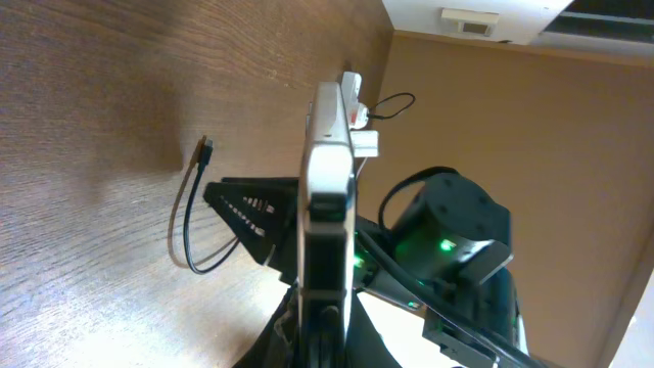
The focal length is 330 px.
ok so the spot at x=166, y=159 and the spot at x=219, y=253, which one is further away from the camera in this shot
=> spot at x=219, y=253
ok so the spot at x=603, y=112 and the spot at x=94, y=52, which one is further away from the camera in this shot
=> spot at x=603, y=112
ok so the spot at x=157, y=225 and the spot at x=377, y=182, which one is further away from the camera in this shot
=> spot at x=377, y=182
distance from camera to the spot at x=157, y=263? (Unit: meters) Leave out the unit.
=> 0.303
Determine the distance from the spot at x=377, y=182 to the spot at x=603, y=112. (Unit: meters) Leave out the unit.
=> 0.615
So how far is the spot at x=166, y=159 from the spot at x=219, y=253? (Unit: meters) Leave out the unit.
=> 0.157
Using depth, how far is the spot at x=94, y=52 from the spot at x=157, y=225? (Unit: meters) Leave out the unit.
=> 0.147
